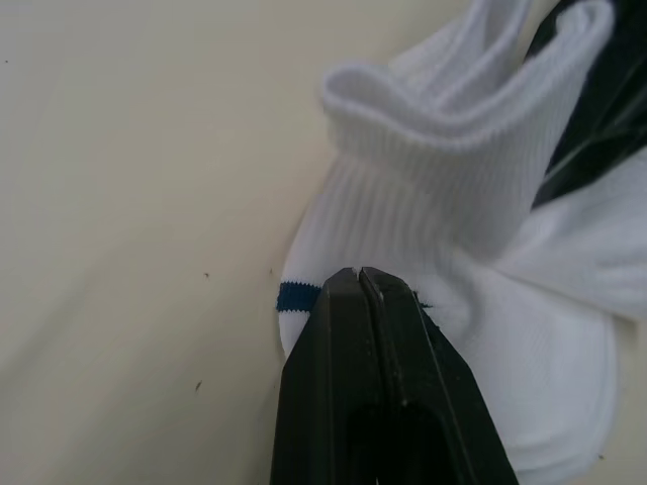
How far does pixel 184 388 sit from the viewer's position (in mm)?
96

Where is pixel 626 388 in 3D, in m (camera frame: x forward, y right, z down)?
(0.088, 0.068, 0.033)

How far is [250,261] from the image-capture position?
0.355ft

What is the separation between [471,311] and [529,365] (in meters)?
0.017

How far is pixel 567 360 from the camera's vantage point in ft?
0.298

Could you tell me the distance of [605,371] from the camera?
0.090 m

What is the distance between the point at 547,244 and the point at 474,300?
2.3cm

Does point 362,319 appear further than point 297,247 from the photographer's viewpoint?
No

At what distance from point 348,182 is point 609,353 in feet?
0.241

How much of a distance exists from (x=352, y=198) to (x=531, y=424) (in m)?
0.065

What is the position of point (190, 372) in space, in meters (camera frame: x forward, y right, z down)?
(0.097, -0.032, 0.032)

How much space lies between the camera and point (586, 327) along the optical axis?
94mm

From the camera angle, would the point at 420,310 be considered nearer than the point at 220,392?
Yes

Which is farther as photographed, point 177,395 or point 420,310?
point 177,395

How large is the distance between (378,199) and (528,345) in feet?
0.160

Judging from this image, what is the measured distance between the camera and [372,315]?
0.228 ft

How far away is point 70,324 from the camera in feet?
0.346

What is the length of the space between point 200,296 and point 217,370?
2.0 centimetres

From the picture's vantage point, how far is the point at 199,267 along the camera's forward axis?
110mm

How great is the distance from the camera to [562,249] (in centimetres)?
9.5

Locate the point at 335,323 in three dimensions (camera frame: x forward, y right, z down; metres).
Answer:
(0.067, 0.002, 0.014)
